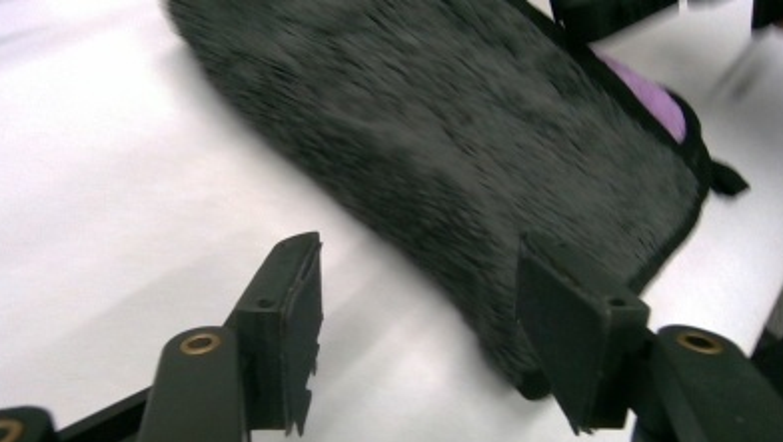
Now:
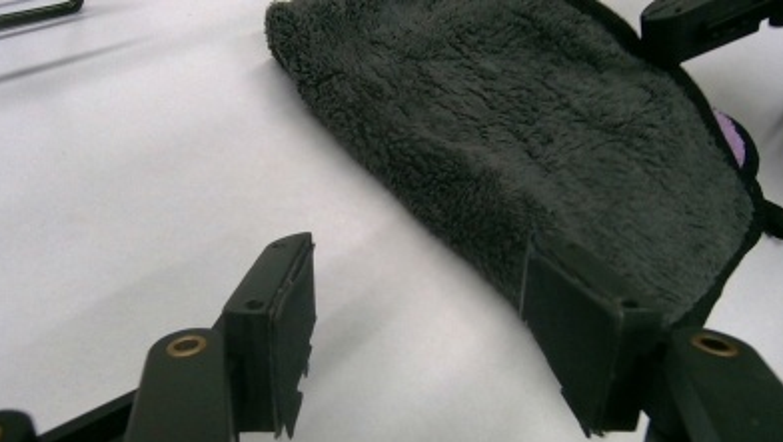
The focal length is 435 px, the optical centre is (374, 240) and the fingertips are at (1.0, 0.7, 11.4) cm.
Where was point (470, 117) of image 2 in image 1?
[387, 93]
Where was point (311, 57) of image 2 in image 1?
[209, 40]
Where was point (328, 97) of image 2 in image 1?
[234, 81]
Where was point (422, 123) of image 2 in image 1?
[335, 103]
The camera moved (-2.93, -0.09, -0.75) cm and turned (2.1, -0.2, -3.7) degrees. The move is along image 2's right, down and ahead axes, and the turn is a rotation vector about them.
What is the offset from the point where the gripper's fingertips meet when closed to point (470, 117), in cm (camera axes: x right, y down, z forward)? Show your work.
Match in image 1: (387, 93)
Lens distortion: small
Corrected for the turn = (387, 93) rotated by (-2.1, 0.2, 3.7) degrees = (397, 112)
Parallax in x = 397 - 470 = -73 px
Pixels from centre = 397 - 374 = 23 px
Depth = (focal length * move right - pixels from centre * move ahead) / parallax = (435 * (-2.93) - 23 * (-0.75)) / (-73) = (-1274.55 - (-17.25)) / (-73) = -1257.3 / (-73) = 17.2 cm
Right of the camera = (x - centre x) * depth / focal length = (470 - 374) * 17.2 / 435 = 3.8 cm
Down from the camera = (y - centre y) * depth / focal length = (117 - 240) * 17.2 / 435 = -4.9 cm
Offset = (right, down, depth) - fingertips = (3.8, -4.9, 17.2) - (1.0, 0.7, 11.4) = (2.8, -5.6, 5.8) cm
Between the fingers? no
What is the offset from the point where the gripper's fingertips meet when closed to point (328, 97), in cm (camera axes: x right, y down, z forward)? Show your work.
Match in image 1: (234, 81)
Lens distortion: small
Corrected for the turn = (234, 81) rotated by (-2.1, 0.2, 3.7) degrees = (247, 91)
Parallax in x = 247 - 328 = -81 px
Pixels from centre = 247 - 374 = -127 px
Depth = (focal length * move right - pixels from centre * move ahead) / parallax = (435 * (-2.93) - (-127) * (-0.75)) / (-81) = (-1274.55 - 95.25) / (-81) = -1369.8 / (-81) = 16.9 cm
Right of the camera = (x - centre x) * depth / focal length = (328 - 374) * 16.9 / 435 = -1.8 cm
Down from the camera = (y - centre y) * depth / focal length = (97 - 240) * 16.9 / 435 = -5.6 cm
Offset = (right, down, depth) - fingertips = (-1.8, -5.6, 16.9) - (1.0, 0.7, 11.4) = (-2.8, -6.3, 5.5) cm
Between the fingers? no
